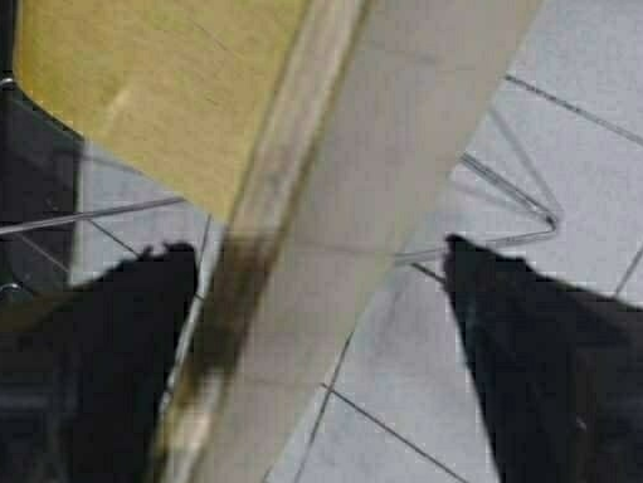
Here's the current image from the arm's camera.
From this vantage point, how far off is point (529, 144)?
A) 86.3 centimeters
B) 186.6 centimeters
A)
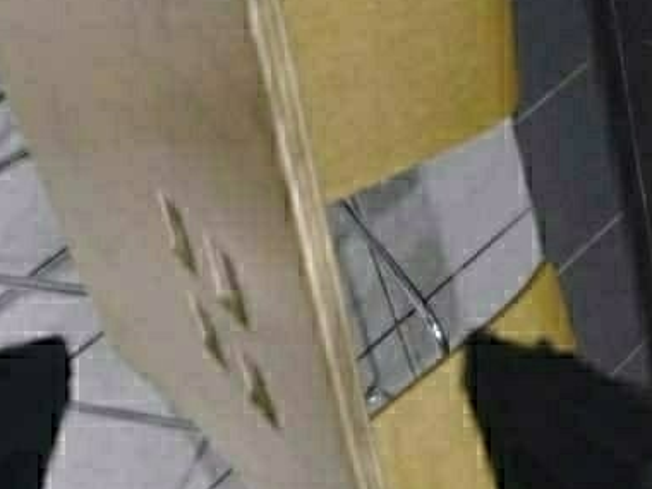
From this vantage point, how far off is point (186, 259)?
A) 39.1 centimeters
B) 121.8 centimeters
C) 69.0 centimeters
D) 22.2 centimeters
A)
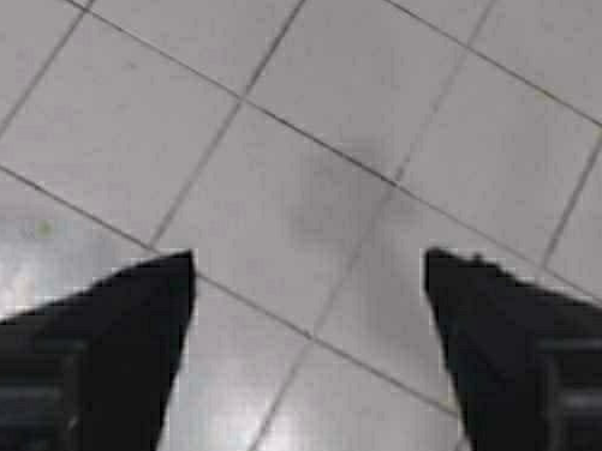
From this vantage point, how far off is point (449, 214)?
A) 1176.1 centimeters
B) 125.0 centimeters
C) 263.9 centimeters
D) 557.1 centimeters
B)
